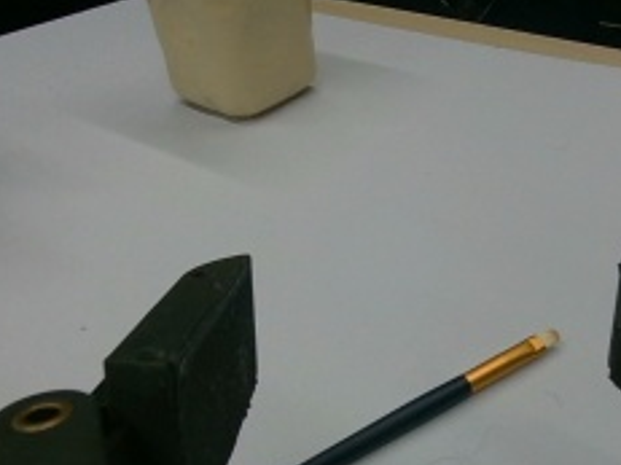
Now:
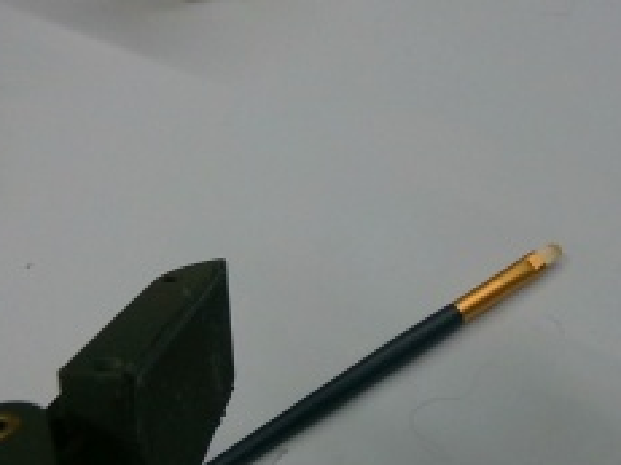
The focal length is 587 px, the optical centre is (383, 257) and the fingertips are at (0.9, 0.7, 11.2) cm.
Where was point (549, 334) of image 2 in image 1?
[549, 407]
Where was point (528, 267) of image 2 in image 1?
[529, 348]
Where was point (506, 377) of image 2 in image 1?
[510, 442]
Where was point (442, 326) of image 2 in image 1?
[452, 394]
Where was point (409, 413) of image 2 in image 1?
out of view
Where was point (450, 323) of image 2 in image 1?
[460, 392]
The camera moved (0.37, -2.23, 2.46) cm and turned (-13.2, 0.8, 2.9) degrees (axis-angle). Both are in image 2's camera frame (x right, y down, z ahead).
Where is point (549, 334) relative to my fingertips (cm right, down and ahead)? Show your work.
In image 1: (549, 407)
Lens distortion: small
Without the rotation = (549, 407) rotated by (13.2, -0.8, -2.9) degrees = (539, 260)
Disparity in y = 260 − 334 = -74 px
Pixels from centre = 260 − 257 = 3 px
Depth = (focal length × move down − pixels from centre × move ahead) / disparity = (587 × (-2.23) − 3 × 2.46) / (-74) = (-1309.01 − 7.38) / (-74) = -1316.39 / (-74) = 17.8 cm
Right of the camera = (x − centre x) × depth / focal length = (549 − 383) × 17.8 / 587 = 5.0 cm
Down from the camera = (y − centre y) × depth / focal length = (334 − 257) × 17.8 / 587 = 2.3 cm
Offset = (right, down, depth) − fingertips = (5.0, 2.3, 17.8) − (0.9, 0.7, 11.2) = (4.1, 1.6, 6.6) cm
Would the fingertips close on that exact spot? no
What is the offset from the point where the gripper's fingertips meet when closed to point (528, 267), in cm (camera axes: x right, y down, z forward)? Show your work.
In image 1: (529, 348)
Lens distortion: small
Without the rotation = (529, 348) rotated by (13.2, -0.8, -2.9) degrees = (520, 205)
Disparity in y = 205 − 267 = -62 px
Pixels from centre = 205 − 257 = -52 px
Depth = (focal length × move down − pixels from centre × move ahead) / disparity = (587 × (-2.23) − (-52) × 2.46) / (-62) = (-1309.01 − (-127.92)) / (-62) = -1181.09 / (-62) = 19.0 cm
Right of the camera = (x − centre x) × depth / focal length = (528 − 383) × 19.0 / 587 = 4.7 cm
Down from the camera = (y − centre y) × depth / focal length = (267 − 257) × 19.0 / 587 = 0.3 cm
Offset = (right, down, depth) − fingertips = (4.7, 0.3, 19.0) − (0.9, 0.7, 11.2) = (3.8, -0.4, 7.8) cm
Would the fingertips close on that exact spot? no
